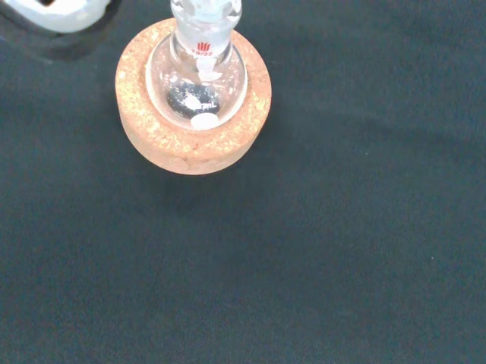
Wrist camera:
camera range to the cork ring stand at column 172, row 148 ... 22.3 cm
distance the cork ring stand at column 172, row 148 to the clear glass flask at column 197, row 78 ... 3.5 cm
